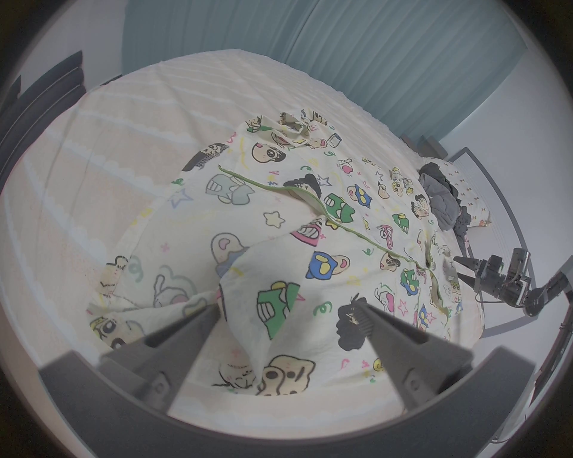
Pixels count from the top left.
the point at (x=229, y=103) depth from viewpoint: 23 centimetres
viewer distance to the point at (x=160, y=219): 11 centimetres
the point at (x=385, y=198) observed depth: 29 centimetres
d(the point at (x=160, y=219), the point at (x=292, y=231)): 12 centimetres
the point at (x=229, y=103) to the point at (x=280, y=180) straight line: 21 centimetres
